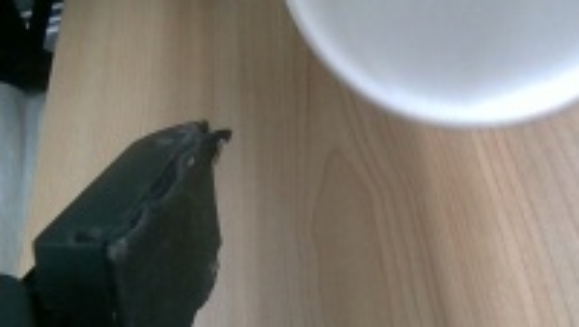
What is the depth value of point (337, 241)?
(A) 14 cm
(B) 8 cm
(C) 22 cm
(C) 22 cm
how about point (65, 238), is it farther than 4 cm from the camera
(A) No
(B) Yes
(B) Yes
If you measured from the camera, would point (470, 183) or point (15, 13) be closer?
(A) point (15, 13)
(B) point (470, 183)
(B) point (470, 183)
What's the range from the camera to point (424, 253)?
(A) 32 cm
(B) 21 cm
(B) 21 cm
